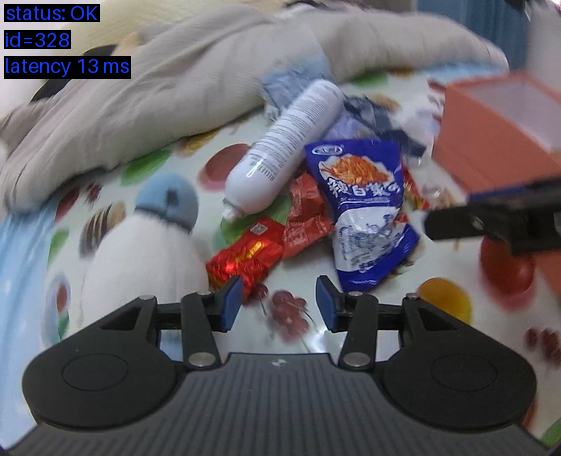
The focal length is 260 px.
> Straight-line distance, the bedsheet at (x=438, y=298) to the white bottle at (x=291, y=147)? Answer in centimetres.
22.6 centimeters
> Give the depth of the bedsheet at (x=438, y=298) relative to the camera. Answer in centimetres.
21.2 centimeters
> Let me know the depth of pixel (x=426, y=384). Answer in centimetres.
4.6 centimeters
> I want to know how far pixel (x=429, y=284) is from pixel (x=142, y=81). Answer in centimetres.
52.3 centimeters
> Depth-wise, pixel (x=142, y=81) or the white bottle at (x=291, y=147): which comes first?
The white bottle at (x=291, y=147)
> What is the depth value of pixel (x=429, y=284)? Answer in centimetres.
22.3 centimeters
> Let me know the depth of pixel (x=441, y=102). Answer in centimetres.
42.7 centimeters
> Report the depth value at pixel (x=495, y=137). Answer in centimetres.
21.3 centimeters
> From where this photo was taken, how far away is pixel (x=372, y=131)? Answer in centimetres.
30.8 centimeters
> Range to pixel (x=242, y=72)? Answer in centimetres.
42.0 centimeters
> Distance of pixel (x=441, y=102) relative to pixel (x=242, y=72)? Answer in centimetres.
40.0 centimeters
